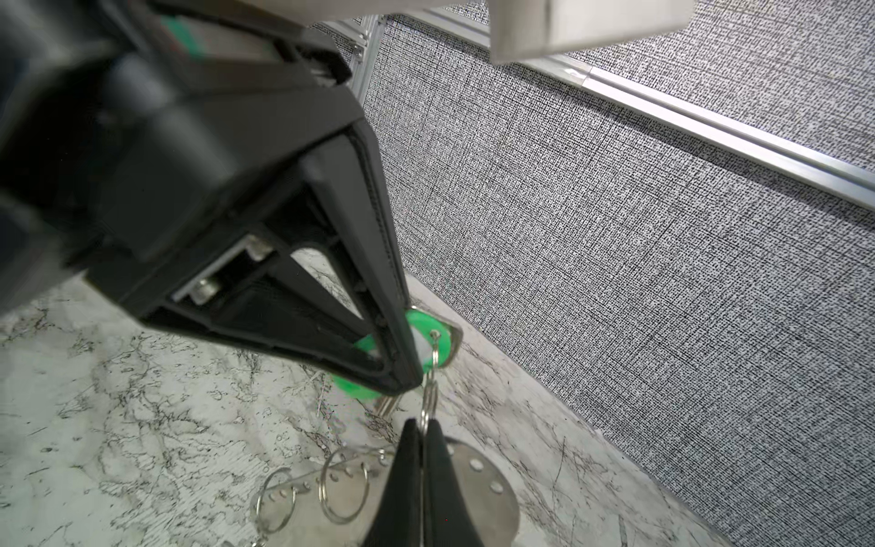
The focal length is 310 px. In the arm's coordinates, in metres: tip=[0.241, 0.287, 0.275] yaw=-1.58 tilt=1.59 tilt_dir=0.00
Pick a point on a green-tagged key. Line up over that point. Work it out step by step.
Green-tagged key: at (422, 326)
Going straight down, the gripper lands at: (420, 437)
Error right in the image ~ -0.008 m
Error up in the image ~ 0.019 m
Image right, in the arm's axes = (cos(yaw), sin(yaw)) = (cos(-1.58), sin(-1.58)) = (-0.009, -1.000)
Image up, in the arm's axes = (-sin(yaw), cos(yaw)) = (1.000, -0.009)
Move = error right * image right + error up * image up = -0.008 * (-0.009, -1.000) + 0.019 * (1.000, -0.009) = (0.019, 0.008) m
Goal = tip + move = (0.241, 0.287) + (0.019, 0.008) = (0.260, 0.295) m
Length of the move = sqrt(0.019**2 + 0.008**2) = 0.021 m
Lined up before moving (within 0.02 m)? 0.021 >= 0.02, so no
